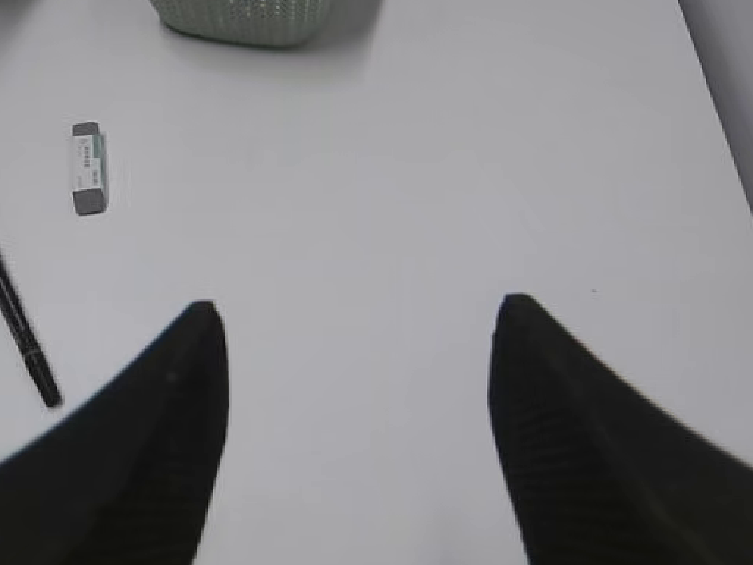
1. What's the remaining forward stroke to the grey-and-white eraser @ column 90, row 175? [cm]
28.8 centimeters
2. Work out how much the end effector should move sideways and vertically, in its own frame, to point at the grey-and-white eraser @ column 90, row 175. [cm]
15.2 centimeters to the left / 8.3 centimeters down
